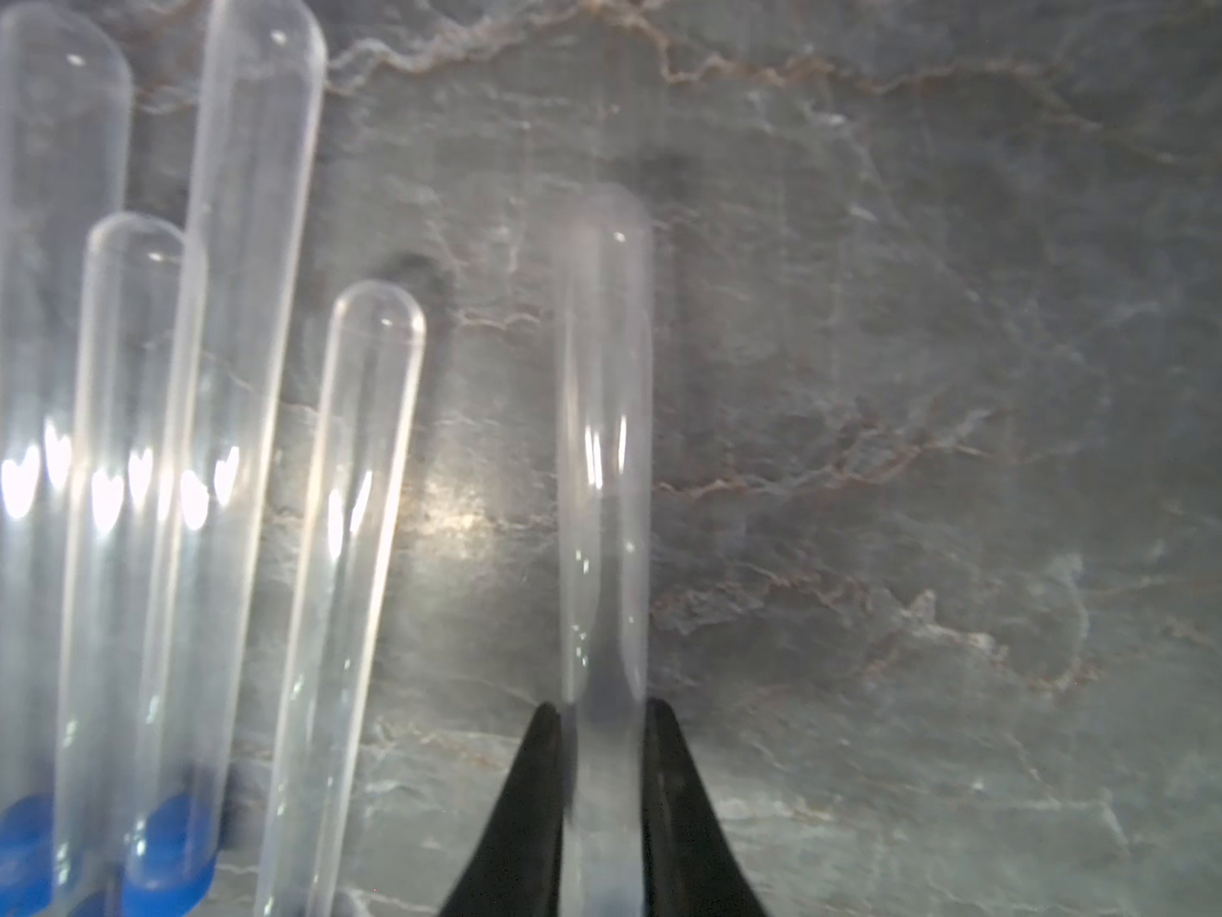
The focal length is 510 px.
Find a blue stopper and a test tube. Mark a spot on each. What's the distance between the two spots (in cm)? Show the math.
Blue stopper: at (166, 854), depth ≈ 10.6 cm
Test tube: at (588, 485), depth ≈ 9.2 cm
Offset in the image plane ≈ 11.4 cm
Depth offset = 10.6 − 9.2 = 1.4 cm
Distance = √(offset in the image plane² + depth offset²) = √(11.4² + 1.4²) = 11.5 cm
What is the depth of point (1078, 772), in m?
0.10
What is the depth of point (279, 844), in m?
0.12
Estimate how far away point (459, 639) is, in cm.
10.1
